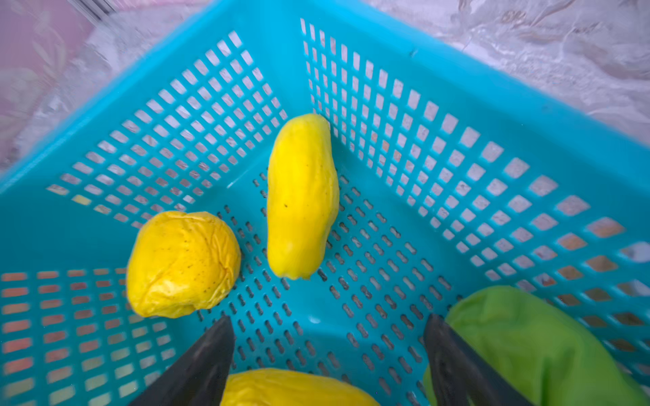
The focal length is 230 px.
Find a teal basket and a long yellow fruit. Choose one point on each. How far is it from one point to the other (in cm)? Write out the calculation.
Teal basket: at (493, 189), depth ≈ 11.5 cm
Long yellow fruit: at (303, 182), depth ≈ 14.9 cm
Difference in the image plane ≈ 9.9 cm
Depth difference = 14.9 − 11.5 = 3.4 cm
Total distance = √(difference in the image plane² + depth difference²) = √(9.9² + 3.4²) = 10.5 cm
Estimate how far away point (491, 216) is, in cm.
11.6
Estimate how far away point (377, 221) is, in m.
0.183
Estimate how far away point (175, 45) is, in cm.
15.2
